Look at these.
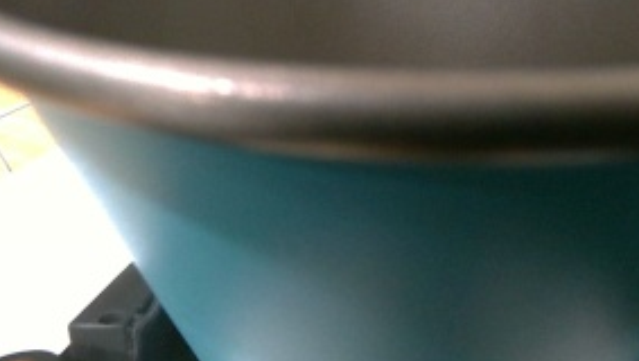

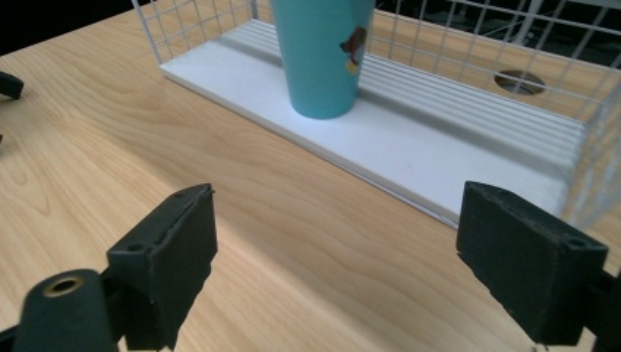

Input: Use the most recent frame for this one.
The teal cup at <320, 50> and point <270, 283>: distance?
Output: roughly 17 cm
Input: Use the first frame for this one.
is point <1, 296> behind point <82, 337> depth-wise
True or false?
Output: true
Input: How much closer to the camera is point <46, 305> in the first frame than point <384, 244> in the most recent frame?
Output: 4 cm
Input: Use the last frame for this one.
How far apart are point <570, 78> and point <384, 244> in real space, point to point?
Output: roughly 30 cm
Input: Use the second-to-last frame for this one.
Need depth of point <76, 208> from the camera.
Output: roughly 22 cm
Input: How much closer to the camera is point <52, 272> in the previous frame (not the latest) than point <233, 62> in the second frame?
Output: 19 cm
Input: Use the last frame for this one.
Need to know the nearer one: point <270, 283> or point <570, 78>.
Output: point <270, 283>
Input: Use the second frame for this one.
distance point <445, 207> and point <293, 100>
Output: roughly 16 cm
